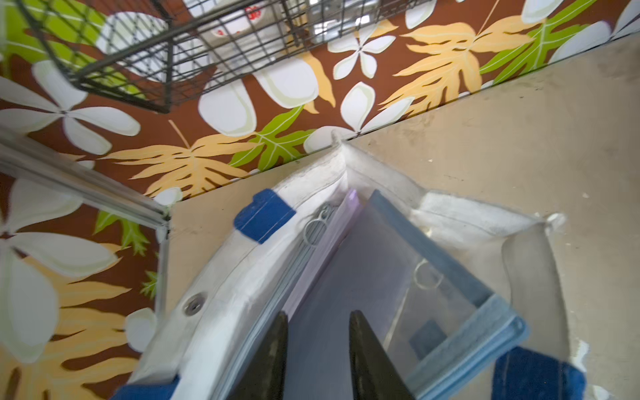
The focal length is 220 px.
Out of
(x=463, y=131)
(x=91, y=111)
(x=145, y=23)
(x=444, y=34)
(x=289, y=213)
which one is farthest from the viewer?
(x=463, y=131)

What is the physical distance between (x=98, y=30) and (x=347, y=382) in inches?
14.68

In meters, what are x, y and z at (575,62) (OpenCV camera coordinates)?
(0.474, -0.234, 0.413)

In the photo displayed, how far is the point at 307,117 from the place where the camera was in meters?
0.402

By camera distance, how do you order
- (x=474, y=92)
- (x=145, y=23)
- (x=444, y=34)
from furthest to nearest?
(x=474, y=92)
(x=444, y=34)
(x=145, y=23)

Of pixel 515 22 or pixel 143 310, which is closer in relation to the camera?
pixel 515 22

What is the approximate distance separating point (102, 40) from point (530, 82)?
2.128 feet

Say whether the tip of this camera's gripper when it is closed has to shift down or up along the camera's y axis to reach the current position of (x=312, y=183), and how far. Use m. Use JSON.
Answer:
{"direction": "up", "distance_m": 0.061}

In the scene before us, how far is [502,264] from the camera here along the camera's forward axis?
0.142 metres

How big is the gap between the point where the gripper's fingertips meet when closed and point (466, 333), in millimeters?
67

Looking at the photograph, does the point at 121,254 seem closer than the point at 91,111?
No

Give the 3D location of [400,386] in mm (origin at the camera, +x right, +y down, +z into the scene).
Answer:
(22, 47, 60)

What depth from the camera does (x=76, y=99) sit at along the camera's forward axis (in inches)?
11.12

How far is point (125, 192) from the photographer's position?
16.79 inches

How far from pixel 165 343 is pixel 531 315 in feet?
0.723

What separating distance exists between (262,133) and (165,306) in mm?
363

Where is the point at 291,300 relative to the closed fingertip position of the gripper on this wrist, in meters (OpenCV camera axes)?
(-0.022, 0.027, 0.085)

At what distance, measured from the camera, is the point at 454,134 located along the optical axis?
0.409m

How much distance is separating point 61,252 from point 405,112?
2.035ft

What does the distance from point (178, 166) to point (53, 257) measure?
0.206 metres

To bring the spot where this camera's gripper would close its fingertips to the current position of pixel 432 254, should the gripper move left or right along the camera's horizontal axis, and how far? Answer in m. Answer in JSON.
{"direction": "right", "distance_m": 0.066}

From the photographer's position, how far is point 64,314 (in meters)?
0.315

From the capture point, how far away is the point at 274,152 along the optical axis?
45.6cm

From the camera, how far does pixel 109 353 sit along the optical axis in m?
0.353

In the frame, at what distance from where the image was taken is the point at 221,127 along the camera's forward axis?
37.5 cm

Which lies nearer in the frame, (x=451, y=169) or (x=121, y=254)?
(x=451, y=169)

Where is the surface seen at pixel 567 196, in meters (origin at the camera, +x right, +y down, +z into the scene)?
(0.368, -0.002, 0.331)
